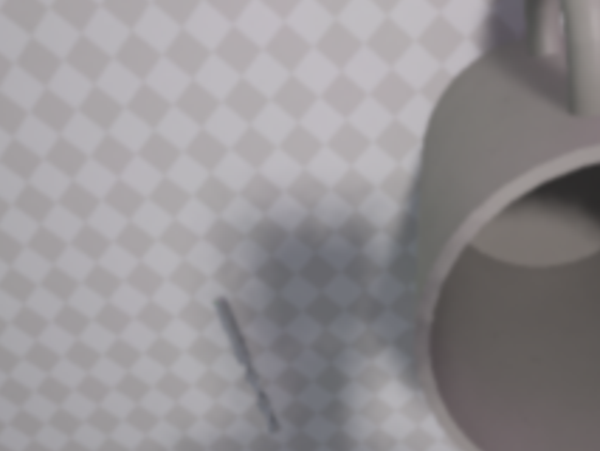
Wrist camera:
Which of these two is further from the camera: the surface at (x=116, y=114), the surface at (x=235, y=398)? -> surface at (x=235, y=398)
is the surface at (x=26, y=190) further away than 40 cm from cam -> No
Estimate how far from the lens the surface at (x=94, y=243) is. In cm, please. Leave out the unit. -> 26.3
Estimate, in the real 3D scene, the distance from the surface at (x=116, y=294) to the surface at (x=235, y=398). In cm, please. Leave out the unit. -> 6.2
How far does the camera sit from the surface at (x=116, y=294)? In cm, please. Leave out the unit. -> 27.1
